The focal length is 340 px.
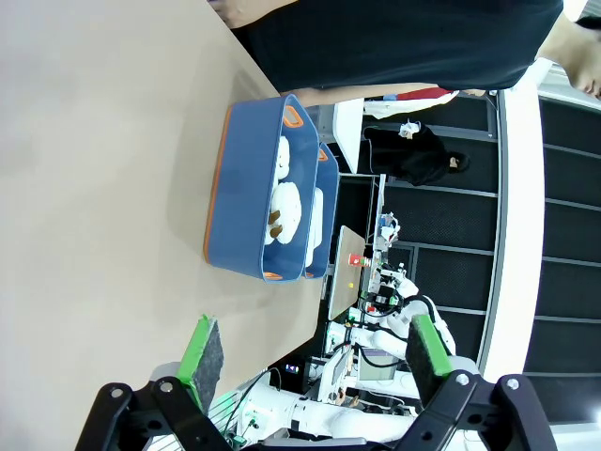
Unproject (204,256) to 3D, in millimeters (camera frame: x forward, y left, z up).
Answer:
(474, 138, -36)

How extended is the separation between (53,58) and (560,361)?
5180 millimetres

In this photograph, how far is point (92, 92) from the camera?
25.4cm

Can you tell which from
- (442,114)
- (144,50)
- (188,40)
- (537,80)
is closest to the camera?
(144,50)

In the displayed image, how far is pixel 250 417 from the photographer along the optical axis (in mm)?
943

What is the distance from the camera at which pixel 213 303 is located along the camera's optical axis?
0.511 metres

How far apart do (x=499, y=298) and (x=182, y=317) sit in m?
4.225

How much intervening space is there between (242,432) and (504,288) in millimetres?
3841

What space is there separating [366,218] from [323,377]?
261.6cm

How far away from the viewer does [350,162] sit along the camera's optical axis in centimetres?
160.9

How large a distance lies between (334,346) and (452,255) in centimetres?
262.0

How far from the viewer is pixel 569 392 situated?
3.233 m

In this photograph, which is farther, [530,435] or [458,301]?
[458,301]

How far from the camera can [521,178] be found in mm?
3533

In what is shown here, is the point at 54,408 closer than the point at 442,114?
Yes

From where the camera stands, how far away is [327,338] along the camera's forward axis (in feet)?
6.456

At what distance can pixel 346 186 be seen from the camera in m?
4.345

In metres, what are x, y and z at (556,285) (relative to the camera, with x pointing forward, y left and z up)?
(3.405, -3.237, -0.689)

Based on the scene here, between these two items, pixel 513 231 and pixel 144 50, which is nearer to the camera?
pixel 144 50

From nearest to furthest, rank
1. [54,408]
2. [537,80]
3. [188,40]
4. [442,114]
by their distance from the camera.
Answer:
[54,408] → [188,40] → [537,80] → [442,114]

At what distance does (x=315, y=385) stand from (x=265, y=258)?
1.631 metres

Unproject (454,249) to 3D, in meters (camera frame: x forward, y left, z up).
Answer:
(4.007, -1.944, -0.238)

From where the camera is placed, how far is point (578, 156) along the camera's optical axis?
3.225 meters
